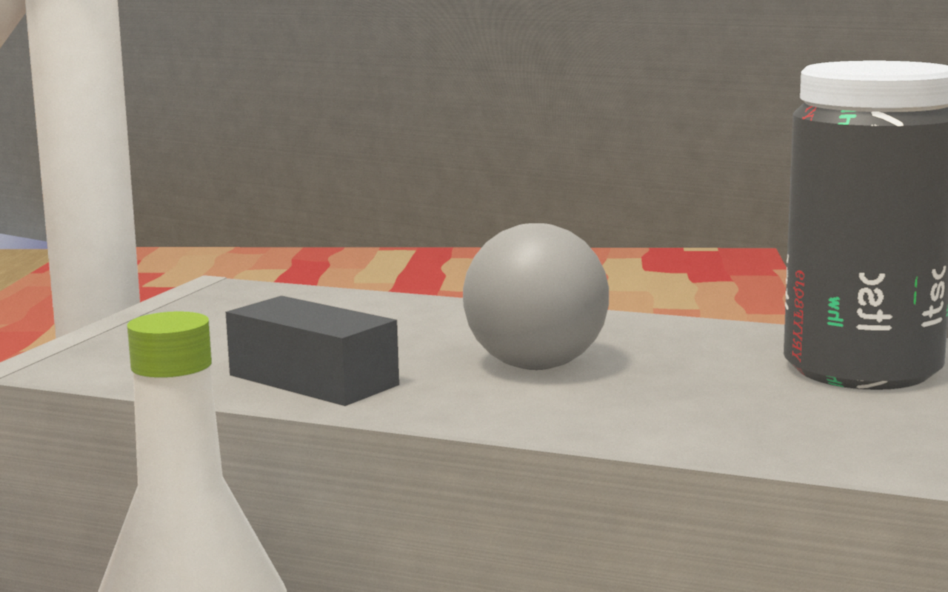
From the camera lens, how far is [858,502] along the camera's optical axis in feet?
1.625

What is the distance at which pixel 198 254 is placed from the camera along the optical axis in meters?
1.982

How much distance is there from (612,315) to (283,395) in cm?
19.6

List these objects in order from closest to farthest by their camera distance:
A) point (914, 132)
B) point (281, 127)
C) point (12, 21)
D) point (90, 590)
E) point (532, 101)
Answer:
point (914, 132), point (90, 590), point (12, 21), point (532, 101), point (281, 127)

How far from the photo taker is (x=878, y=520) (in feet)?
1.622

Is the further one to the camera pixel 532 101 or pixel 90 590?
pixel 532 101

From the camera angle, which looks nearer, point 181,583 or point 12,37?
point 181,583

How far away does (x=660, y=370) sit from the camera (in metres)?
0.632

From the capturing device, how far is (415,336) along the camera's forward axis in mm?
692

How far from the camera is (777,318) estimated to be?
1.606m

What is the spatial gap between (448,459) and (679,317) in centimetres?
20.9

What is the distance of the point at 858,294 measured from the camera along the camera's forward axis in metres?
0.585

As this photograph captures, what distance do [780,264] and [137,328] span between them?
1.454 metres

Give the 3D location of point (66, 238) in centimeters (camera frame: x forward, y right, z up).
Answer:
(79.9, -23.5, 3.3)

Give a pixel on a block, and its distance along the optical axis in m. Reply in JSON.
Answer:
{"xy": [313, 349], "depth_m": 0.596}

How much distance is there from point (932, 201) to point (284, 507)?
30.0 cm

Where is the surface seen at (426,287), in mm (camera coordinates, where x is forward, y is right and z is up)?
(1777, -60, 11)

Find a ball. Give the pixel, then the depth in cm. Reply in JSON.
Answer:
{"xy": [535, 296], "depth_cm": 59.8}

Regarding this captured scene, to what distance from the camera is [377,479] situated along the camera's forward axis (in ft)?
1.861
